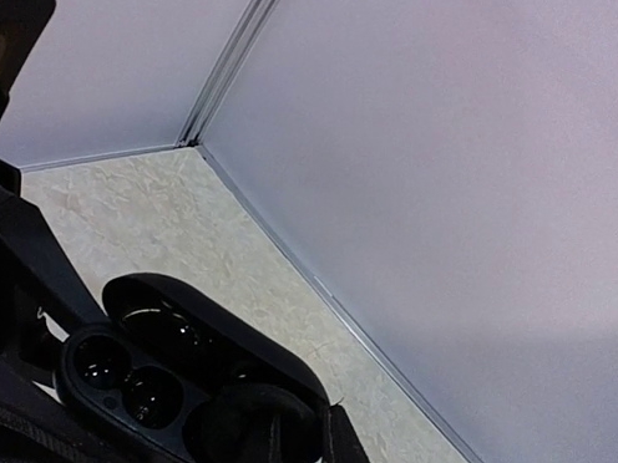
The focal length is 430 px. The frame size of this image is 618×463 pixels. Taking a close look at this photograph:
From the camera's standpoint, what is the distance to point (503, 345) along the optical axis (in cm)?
56.7

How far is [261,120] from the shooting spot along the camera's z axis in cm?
71.2

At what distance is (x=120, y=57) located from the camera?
1.776ft

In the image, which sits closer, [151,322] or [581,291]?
[151,322]

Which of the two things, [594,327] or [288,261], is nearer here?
[594,327]

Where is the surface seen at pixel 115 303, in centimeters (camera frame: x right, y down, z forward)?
(-4.8, 1.8, 9.7)

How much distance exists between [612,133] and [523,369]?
35.2cm

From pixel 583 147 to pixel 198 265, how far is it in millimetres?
538

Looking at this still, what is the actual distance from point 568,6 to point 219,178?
24.64 inches

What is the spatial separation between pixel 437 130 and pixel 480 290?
0.234 metres

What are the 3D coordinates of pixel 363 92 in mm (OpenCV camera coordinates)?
(81, -203, 597)

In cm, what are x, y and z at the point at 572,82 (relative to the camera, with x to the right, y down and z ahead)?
(32.9, -17.9, 43.5)

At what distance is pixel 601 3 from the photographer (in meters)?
0.383

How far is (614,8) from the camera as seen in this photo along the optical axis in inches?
14.77

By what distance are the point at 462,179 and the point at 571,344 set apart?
0.933 feet

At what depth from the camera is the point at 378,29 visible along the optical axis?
55.9 cm

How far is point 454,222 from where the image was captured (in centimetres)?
57.1

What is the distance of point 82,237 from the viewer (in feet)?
1.641

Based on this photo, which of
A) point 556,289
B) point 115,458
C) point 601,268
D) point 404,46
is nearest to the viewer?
point 115,458

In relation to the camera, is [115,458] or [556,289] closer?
[115,458]

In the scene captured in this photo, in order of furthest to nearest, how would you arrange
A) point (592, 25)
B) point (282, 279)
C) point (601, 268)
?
point (282, 279)
point (601, 268)
point (592, 25)

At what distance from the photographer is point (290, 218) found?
726 mm
